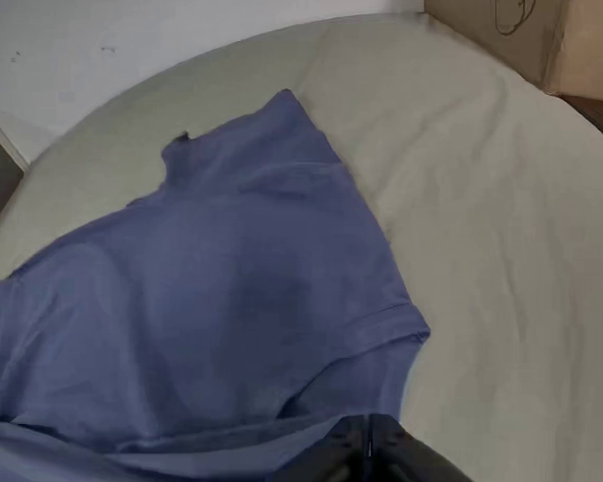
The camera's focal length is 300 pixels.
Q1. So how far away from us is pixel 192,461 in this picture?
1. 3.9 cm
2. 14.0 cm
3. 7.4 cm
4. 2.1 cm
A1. 2

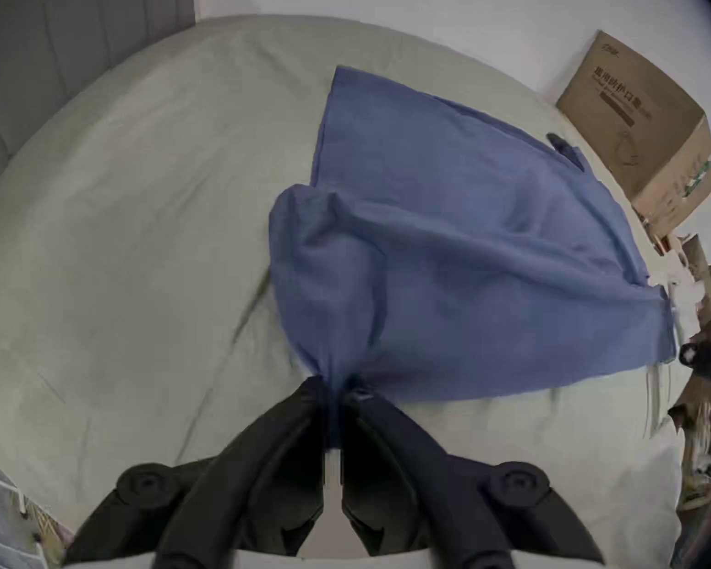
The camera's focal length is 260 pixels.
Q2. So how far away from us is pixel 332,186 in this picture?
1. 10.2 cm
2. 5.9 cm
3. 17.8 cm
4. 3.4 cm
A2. 3

